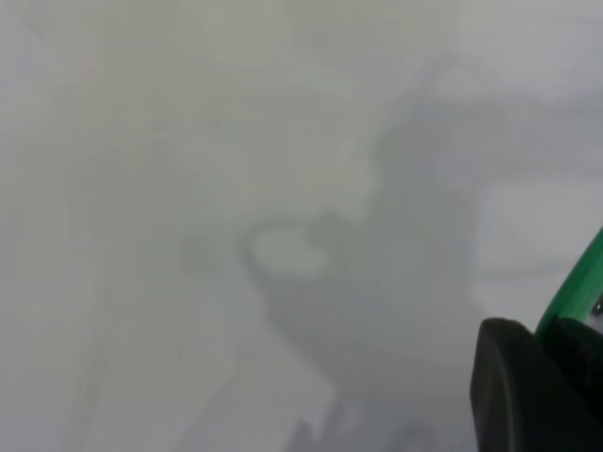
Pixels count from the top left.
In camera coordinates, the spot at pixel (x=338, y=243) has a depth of 34 cm.
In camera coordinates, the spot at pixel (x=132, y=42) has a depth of 38 cm.
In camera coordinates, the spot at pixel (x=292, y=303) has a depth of 33 cm.
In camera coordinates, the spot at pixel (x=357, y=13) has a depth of 42 cm.
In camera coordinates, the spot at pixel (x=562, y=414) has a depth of 9 cm.
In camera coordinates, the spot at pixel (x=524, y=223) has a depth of 36 cm.
